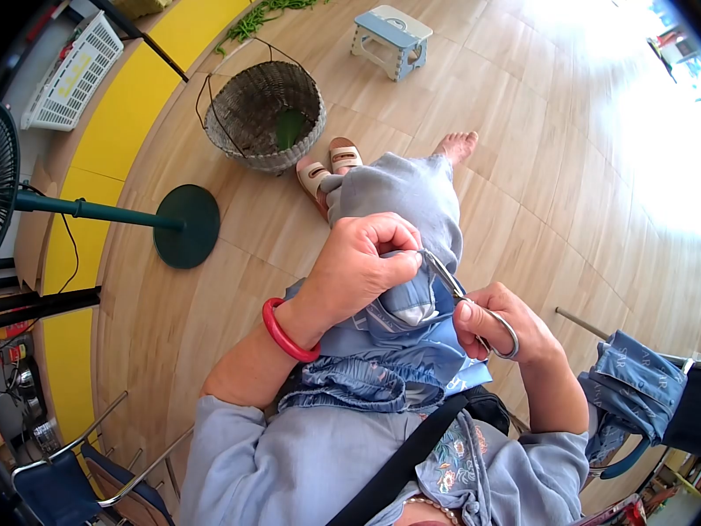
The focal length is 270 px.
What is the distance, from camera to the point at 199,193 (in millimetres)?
841

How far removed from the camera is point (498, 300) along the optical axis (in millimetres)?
206

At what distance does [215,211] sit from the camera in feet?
2.715

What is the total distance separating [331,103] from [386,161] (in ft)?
2.154

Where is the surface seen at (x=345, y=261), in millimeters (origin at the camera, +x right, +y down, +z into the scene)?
(-4, -1, 200)

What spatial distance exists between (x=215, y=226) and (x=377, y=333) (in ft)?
2.539

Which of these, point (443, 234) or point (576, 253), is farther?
point (576, 253)

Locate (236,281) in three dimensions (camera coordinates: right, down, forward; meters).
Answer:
(-0.392, 0.060, 0.860)

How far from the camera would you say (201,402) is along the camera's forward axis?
0.830 ft

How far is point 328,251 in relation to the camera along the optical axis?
0.207m

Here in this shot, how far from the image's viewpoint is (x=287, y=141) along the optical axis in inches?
32.75

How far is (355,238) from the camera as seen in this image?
203 mm

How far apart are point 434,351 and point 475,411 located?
0.127 metres

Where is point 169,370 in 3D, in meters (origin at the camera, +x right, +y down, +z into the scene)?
(-0.768, 0.435, 0.871)

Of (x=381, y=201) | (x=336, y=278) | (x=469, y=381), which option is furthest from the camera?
(x=469, y=381)

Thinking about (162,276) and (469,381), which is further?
(162,276)

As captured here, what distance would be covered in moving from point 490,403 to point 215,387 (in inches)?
14.97

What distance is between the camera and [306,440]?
0.202 metres

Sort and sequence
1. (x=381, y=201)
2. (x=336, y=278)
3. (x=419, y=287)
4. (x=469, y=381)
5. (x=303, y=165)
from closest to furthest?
(x=336, y=278) < (x=419, y=287) < (x=381, y=201) < (x=469, y=381) < (x=303, y=165)

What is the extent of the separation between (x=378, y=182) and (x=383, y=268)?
12.5 cm

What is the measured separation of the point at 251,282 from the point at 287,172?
38.7 centimetres

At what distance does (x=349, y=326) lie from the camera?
0.279m

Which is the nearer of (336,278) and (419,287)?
(336,278)
